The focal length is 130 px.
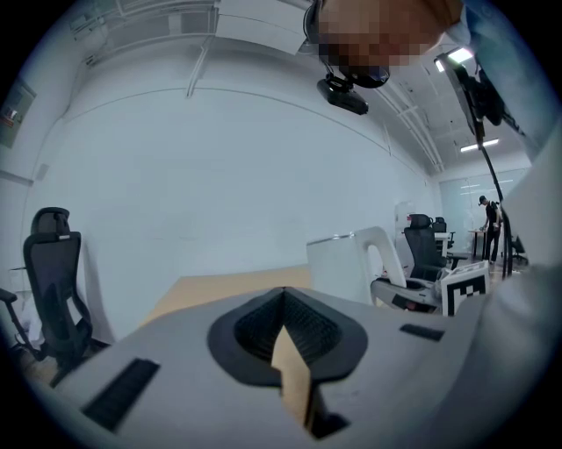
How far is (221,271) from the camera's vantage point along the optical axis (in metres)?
0.693

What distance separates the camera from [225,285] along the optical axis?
1.835ft

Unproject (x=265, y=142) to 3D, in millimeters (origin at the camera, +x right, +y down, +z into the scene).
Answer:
(-109, -555, 794)

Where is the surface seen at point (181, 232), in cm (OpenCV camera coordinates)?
(-54.1, 3.8, 61.3)

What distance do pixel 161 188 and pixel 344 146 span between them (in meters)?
1.455

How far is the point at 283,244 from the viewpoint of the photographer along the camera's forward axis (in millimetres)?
837

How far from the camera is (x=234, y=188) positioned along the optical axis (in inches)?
28.63

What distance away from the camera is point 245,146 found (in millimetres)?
745

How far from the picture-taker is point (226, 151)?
0.704 meters

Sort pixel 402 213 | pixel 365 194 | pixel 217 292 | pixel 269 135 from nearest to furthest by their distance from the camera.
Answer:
pixel 217 292, pixel 269 135, pixel 365 194, pixel 402 213

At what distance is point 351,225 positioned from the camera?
1.081 meters

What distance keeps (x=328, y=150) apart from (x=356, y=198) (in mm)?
500

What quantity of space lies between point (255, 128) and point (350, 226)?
1.067 meters

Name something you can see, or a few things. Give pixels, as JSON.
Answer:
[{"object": "kettle", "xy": [338, 264]}]

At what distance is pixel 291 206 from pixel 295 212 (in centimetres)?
5.0

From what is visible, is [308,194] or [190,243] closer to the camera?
[190,243]

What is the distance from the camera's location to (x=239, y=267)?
732 millimetres

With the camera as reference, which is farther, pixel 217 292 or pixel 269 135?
pixel 269 135
